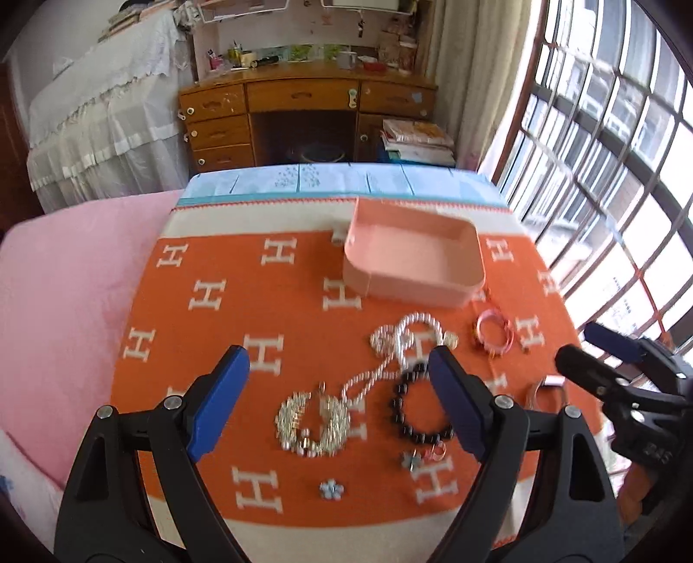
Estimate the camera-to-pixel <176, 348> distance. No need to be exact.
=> 10 inches.
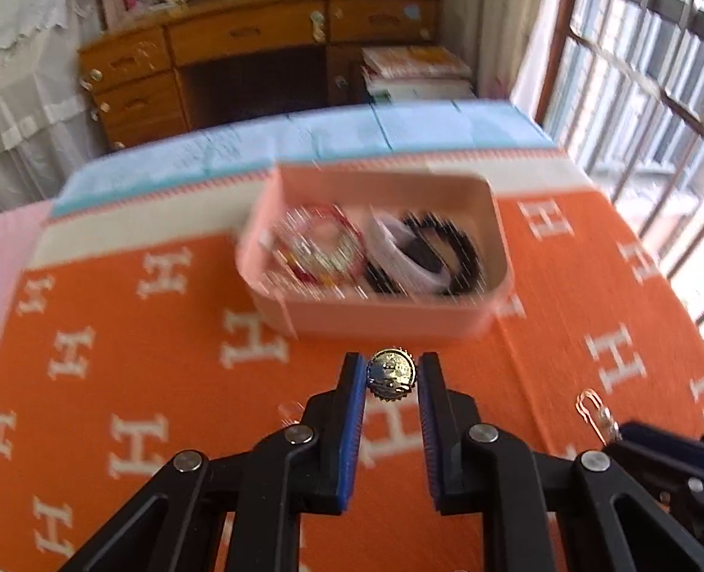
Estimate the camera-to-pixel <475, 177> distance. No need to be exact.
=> 11 inches.
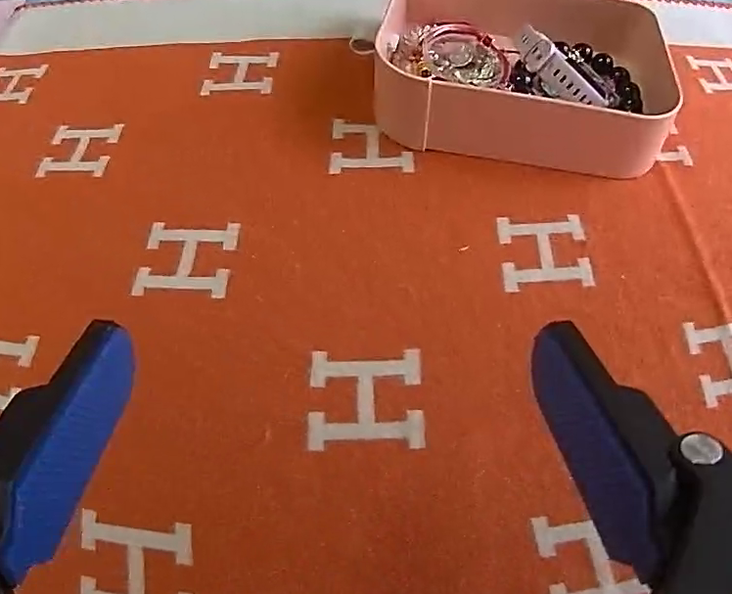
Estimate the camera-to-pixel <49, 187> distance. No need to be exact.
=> 12 inches.
